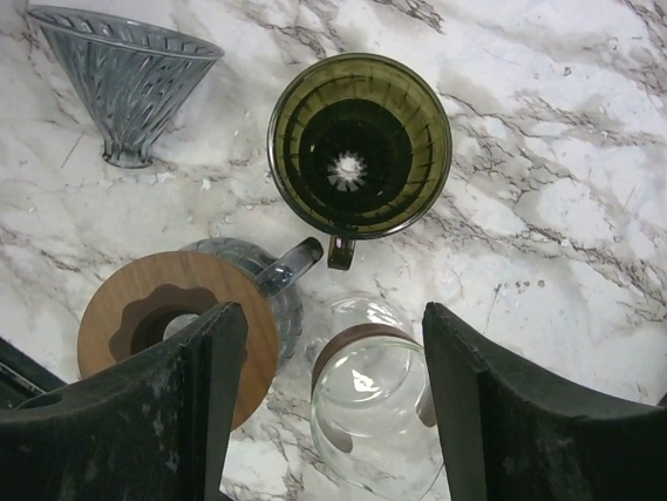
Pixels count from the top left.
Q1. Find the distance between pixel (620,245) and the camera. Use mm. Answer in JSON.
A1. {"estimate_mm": 357}

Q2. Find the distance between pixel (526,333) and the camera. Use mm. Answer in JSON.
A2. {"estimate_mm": 354}

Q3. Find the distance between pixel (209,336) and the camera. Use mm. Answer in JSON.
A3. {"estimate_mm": 113}

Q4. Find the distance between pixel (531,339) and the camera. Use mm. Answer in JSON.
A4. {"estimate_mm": 354}

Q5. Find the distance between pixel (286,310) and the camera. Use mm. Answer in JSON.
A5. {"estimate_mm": 303}

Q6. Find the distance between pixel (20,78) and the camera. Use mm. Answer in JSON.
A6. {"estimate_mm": 331}

